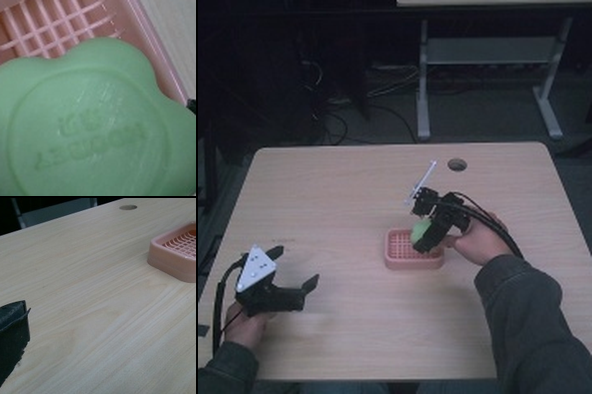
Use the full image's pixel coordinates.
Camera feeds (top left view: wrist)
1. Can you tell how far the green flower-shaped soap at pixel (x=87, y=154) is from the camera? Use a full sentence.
Judging by eye, the green flower-shaped soap at pixel (x=87, y=154) is 6.9 cm from the camera.
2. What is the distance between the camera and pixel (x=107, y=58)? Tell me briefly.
Pixel (x=107, y=58) is at a depth of 7.3 cm.
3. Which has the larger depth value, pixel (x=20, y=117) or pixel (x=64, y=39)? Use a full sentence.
From the camera's viewpoint, the farther of pixel (x=20, y=117) and pixel (x=64, y=39) is pixel (x=64, y=39).
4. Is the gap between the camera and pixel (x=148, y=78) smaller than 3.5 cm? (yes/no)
No
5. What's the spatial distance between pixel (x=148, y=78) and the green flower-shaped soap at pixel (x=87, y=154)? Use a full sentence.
From pixel (x=148, y=78) to the green flower-shaped soap at pixel (x=87, y=154) it is 2.3 cm.
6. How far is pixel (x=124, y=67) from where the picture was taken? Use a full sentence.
From the viewpoint of this photo, pixel (x=124, y=67) is 7.3 cm away.
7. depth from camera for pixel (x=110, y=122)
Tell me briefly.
Pixel (x=110, y=122) lies at roughly 6.9 cm from the camera.
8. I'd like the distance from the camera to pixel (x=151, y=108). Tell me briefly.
The distance from the camera to pixel (x=151, y=108) is 7.2 cm.
